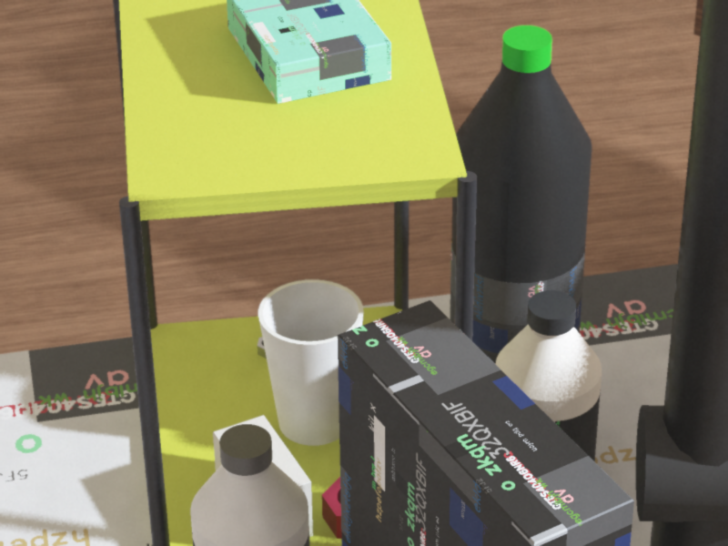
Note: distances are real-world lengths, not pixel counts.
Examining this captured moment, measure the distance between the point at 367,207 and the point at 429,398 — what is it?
2.054 metres

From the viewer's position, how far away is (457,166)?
1.159 metres

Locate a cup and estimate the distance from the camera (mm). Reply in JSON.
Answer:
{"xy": [307, 362], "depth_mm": 1372}

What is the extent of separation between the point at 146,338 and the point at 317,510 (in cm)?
24.2

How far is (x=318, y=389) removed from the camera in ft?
4.562

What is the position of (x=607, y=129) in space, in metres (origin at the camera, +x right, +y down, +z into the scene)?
(0.380, -0.224, 3.252)

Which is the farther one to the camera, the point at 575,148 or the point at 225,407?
the point at 225,407

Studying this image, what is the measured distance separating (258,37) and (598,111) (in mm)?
2120

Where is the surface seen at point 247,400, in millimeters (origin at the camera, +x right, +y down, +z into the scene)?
(-82, 90, 1466)

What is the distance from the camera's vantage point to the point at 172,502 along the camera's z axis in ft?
4.540

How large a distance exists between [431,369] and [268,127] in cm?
20.8

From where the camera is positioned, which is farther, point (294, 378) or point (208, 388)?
point (208, 388)

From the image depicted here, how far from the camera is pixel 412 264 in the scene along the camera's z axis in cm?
297.7

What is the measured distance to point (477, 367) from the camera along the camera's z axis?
1060 millimetres

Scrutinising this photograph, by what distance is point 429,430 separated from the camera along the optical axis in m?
1.022

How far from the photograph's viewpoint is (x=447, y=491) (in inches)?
40.36

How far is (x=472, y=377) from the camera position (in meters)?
1.054

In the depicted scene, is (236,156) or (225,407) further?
(225,407)
